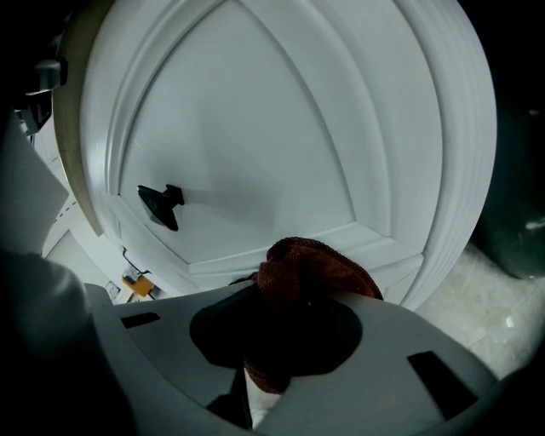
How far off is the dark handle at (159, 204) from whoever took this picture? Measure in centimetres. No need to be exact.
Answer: 6 cm or so.
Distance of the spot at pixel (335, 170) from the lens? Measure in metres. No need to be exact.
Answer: It's 0.05 m away.
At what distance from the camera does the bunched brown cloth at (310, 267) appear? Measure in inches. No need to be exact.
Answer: The depth is 4 in.
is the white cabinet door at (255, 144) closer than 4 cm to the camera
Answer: no
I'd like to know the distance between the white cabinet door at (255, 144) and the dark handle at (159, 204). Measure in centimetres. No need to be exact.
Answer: It's about 7 cm.
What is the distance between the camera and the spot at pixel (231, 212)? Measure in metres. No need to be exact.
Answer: 0.08 m from the camera.
